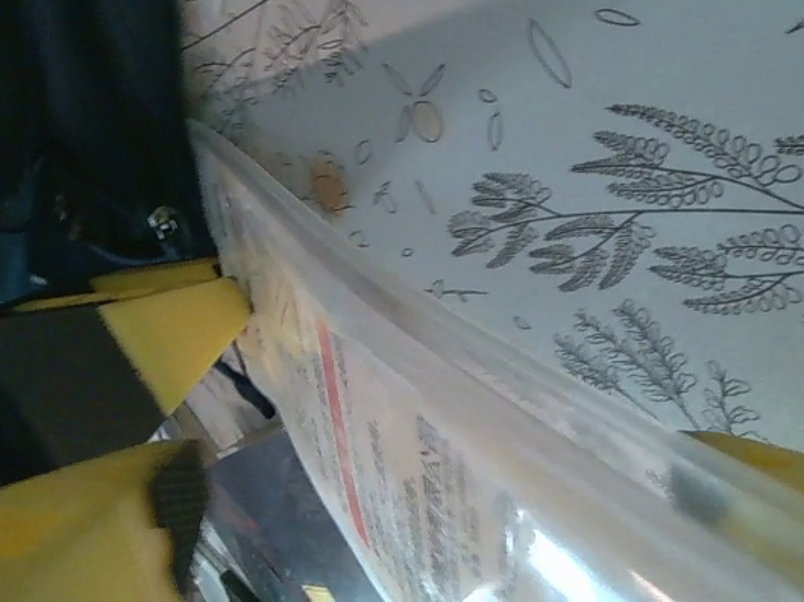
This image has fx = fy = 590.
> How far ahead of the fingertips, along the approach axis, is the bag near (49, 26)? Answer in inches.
5.0 inches
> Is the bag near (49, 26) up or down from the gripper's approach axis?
Up
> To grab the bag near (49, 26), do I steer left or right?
Left
